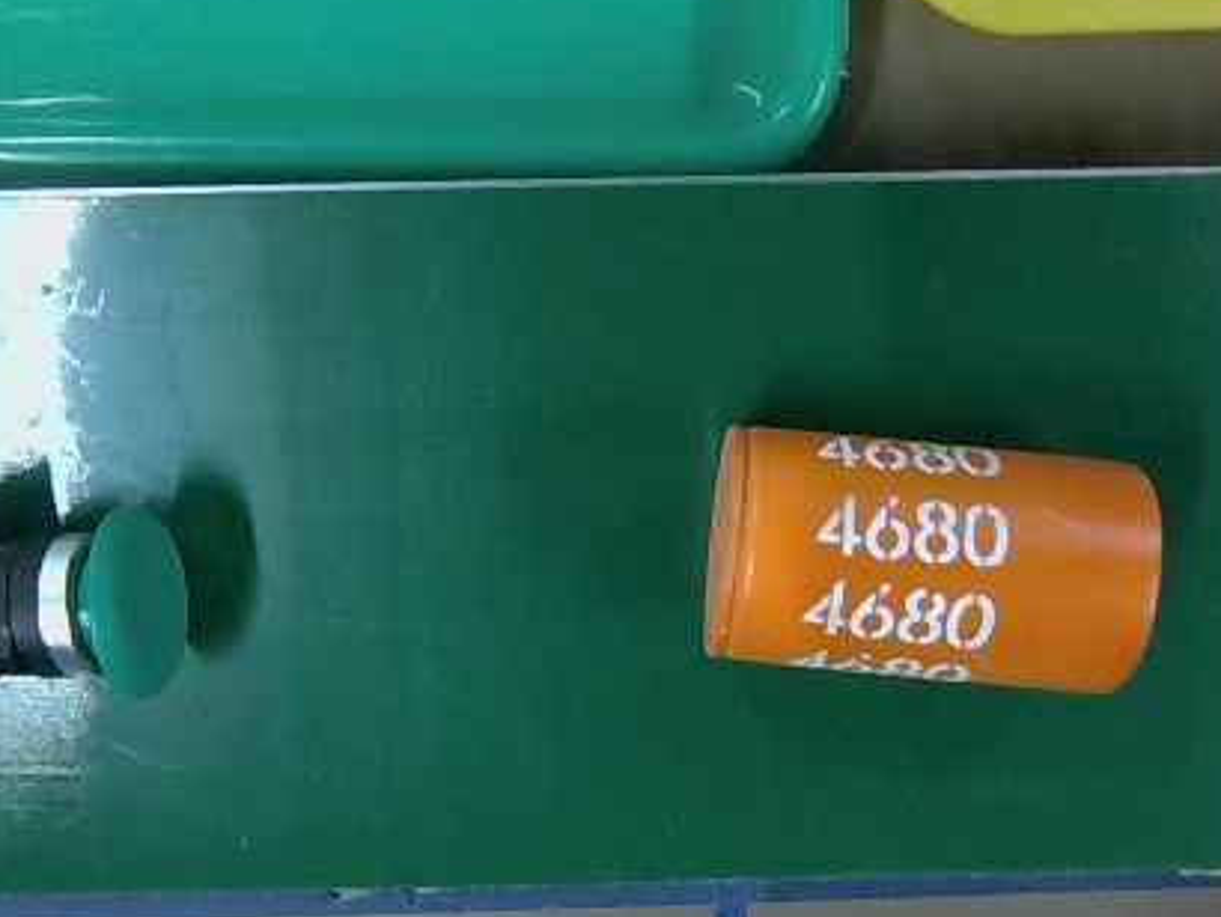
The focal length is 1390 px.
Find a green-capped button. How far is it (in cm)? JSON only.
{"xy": [132, 593], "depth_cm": 27.0}
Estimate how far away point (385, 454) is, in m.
0.285
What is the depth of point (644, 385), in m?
0.282
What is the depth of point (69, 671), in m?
0.265
